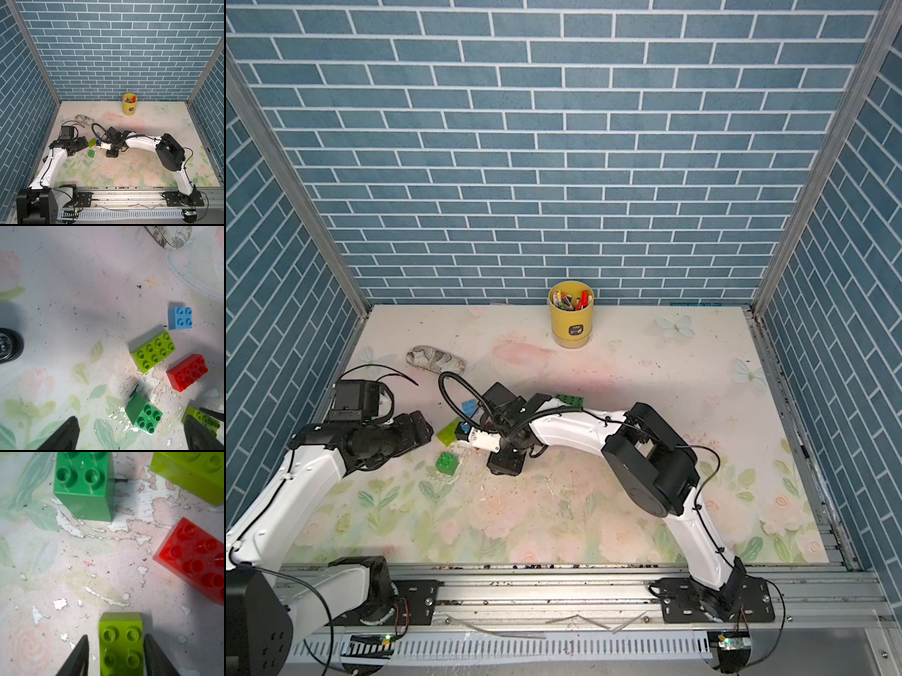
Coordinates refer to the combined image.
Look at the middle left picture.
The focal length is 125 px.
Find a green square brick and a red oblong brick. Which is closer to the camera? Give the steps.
Green square brick: at (144, 414), depth ≈ 16.2 cm
Red oblong brick: at (187, 372), depth ≈ 20.4 cm
Compare the depths: 16.2 < 20.4
Closer: green square brick
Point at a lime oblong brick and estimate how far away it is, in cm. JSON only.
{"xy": [153, 351], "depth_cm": 18.5}
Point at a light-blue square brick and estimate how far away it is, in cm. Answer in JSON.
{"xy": [179, 318], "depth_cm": 19.8}
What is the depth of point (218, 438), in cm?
25.4
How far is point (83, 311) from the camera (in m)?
0.17
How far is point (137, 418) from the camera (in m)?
0.16
